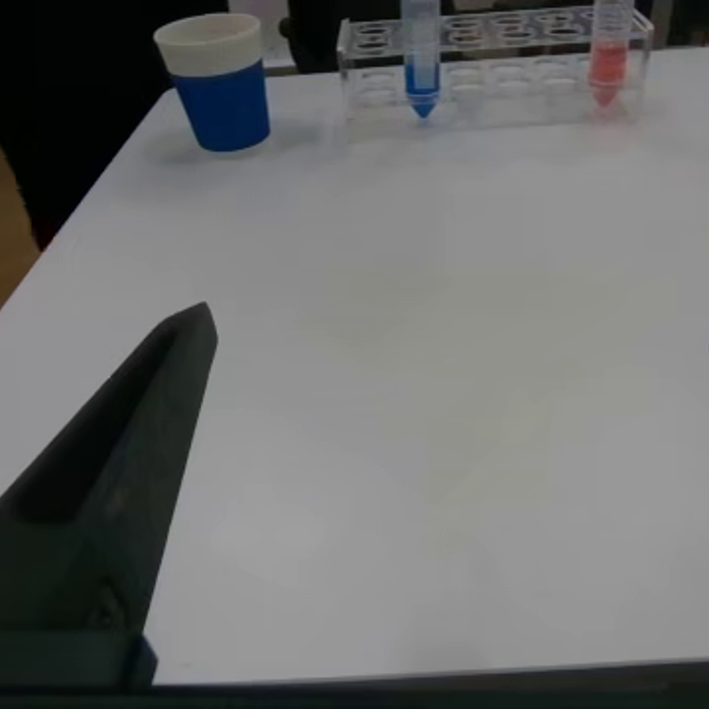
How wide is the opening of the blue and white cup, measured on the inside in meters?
0.063 meters.
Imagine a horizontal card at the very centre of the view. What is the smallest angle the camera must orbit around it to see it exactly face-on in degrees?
48°.
